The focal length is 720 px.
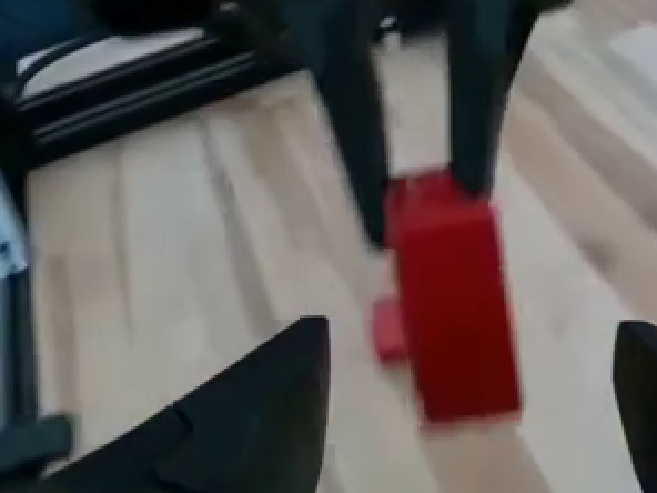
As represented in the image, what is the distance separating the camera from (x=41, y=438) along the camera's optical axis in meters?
0.408

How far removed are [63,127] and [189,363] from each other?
0.269 meters

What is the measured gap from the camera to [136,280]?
0.484 metres

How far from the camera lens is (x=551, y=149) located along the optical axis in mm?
477

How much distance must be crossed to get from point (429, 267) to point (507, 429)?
23.5 centimetres

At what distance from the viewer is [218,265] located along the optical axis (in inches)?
18.75

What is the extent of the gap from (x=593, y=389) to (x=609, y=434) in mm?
25

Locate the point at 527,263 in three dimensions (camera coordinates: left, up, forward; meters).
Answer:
(-0.119, -0.010, 0.419)

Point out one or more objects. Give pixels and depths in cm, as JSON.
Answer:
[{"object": "red block", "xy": [451, 298], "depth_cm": 14.9}]

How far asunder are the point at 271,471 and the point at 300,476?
1.3 centimetres

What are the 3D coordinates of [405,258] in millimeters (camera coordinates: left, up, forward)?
(-16, -2, 147)

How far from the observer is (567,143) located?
47.8 cm

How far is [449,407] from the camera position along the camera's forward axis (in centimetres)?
15.6

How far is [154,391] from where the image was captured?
42.1 cm

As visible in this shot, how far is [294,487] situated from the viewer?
3.40 inches

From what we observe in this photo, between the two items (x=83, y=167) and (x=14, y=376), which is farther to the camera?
(x=83, y=167)

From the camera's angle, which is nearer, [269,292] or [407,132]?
[269,292]

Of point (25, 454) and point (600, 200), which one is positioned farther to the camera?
point (600, 200)
